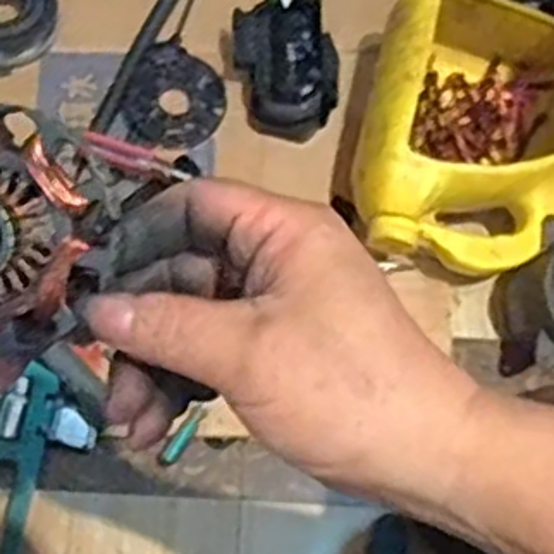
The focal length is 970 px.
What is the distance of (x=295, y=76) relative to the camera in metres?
0.863

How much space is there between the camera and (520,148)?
91.5cm

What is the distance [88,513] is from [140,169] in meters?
0.300

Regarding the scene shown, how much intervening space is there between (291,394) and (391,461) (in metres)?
0.036

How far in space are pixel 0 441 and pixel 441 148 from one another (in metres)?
0.452

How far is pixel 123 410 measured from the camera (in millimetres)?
316

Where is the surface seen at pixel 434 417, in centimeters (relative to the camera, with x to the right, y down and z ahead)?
(4.6, 4.1, 28.8)

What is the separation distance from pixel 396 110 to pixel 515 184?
0.114 m

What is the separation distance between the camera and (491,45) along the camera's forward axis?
0.929 m

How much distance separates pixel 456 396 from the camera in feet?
0.965

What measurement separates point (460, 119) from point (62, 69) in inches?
14.53

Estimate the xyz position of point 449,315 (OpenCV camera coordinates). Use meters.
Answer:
(0.149, 0.035, 0.864)

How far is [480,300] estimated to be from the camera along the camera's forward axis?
2.889 ft

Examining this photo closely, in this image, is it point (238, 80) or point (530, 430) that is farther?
point (238, 80)

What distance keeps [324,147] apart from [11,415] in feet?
1.236

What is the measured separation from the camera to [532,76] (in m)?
0.934

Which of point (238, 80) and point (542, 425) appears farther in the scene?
point (238, 80)

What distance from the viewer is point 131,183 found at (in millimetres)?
880

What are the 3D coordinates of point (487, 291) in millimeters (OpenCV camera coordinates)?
(185, 14, 882)

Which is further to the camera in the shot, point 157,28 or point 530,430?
point 157,28

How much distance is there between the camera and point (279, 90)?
864 mm
